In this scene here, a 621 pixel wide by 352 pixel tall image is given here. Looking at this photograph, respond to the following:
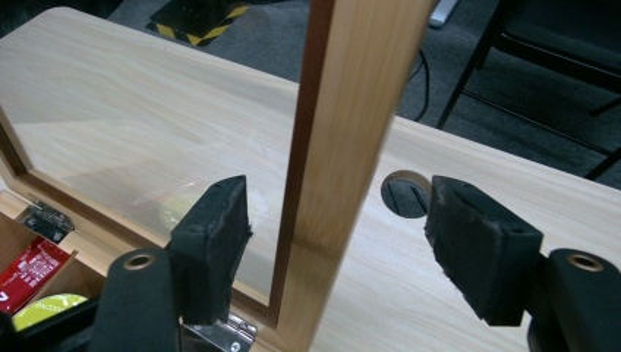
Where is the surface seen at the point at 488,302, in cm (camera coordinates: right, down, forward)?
(4.0, 2.8, 7.0)

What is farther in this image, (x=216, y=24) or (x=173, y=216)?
(x=216, y=24)

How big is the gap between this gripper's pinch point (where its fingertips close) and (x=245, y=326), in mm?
99

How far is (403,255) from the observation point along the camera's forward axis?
10.31 inches

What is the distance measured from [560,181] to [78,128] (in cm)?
48.7

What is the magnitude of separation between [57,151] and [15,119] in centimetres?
7.8

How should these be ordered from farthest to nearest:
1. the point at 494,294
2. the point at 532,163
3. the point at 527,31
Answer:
the point at 527,31 → the point at 532,163 → the point at 494,294

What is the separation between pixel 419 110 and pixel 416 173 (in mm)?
956

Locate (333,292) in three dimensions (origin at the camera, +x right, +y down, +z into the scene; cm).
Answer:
(1.8, 9.1, 24.8)

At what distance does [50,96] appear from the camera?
0.362 metres

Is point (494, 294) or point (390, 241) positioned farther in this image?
point (390, 241)

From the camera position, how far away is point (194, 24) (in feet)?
4.735

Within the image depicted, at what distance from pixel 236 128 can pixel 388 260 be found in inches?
7.83

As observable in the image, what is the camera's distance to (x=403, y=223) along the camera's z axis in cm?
27.6

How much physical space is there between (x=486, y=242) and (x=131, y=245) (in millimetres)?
179

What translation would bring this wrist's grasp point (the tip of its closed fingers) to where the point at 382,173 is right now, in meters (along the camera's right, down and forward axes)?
(0.061, -0.008, 0.191)

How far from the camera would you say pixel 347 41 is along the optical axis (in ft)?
0.220

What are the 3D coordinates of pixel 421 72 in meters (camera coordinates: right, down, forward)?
(0.446, -0.414, 1.275)

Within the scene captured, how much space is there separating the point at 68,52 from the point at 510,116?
1.275 metres

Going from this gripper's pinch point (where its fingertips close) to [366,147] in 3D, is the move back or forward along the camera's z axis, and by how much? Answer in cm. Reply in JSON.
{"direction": "back", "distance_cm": 3.3}

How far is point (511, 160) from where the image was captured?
1.014 feet

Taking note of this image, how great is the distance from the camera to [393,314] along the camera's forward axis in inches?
9.41

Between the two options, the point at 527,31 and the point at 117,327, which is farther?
the point at 527,31

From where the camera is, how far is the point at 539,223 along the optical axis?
0.275m

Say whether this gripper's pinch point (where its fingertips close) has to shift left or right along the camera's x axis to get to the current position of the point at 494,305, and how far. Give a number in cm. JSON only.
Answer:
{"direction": "right", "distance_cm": 3.2}

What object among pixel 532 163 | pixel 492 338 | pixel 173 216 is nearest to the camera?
pixel 492 338

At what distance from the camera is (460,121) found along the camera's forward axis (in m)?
1.140
